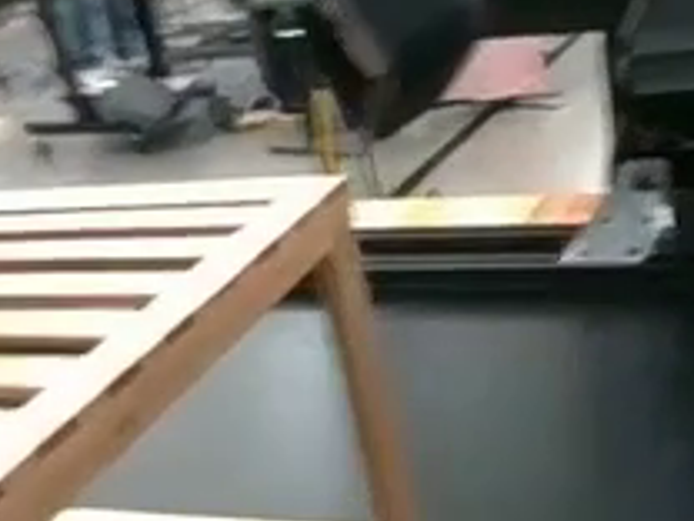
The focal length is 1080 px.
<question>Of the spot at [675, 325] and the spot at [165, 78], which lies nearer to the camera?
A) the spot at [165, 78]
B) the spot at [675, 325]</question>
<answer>B)</answer>
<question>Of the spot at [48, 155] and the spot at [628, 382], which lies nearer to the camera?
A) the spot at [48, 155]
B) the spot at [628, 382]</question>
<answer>B)</answer>
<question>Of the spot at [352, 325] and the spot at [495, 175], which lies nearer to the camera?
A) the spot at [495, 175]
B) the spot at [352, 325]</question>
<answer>B)</answer>
